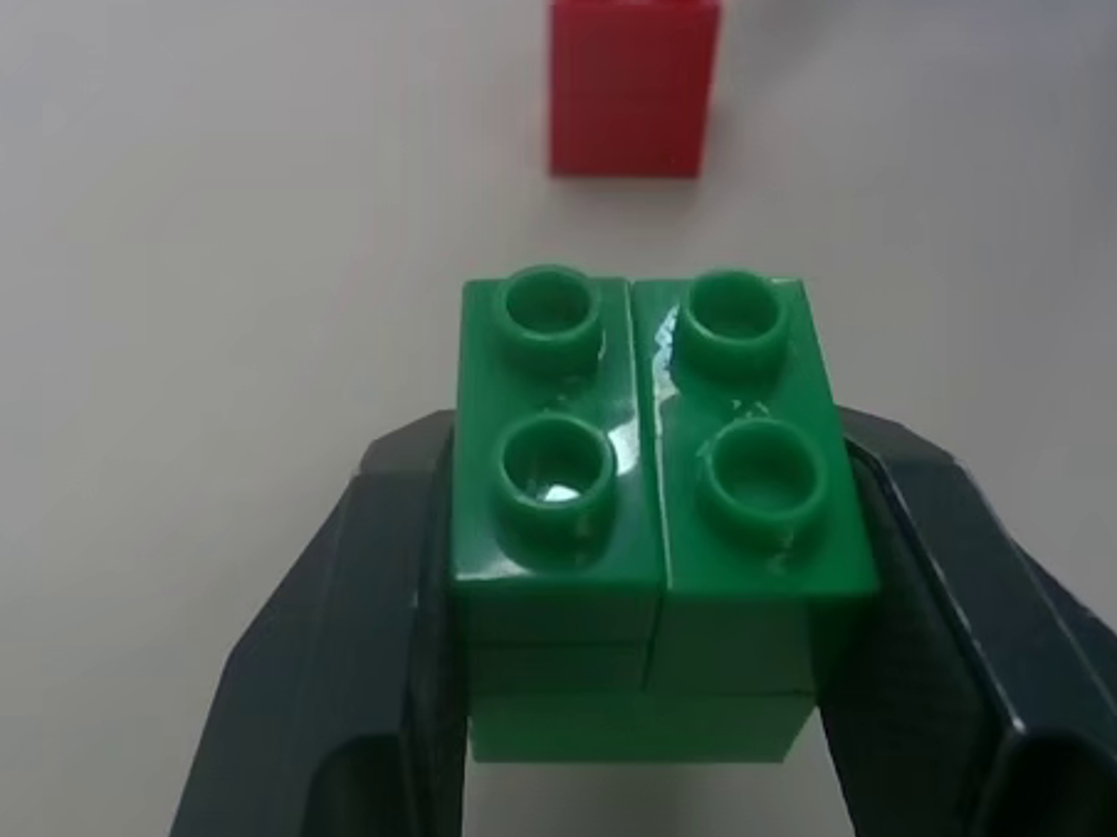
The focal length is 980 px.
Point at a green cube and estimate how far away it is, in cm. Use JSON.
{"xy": [557, 564], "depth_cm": 7.2}
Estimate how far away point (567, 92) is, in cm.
18.5
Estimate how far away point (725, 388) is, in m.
0.083
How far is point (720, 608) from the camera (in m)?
0.073
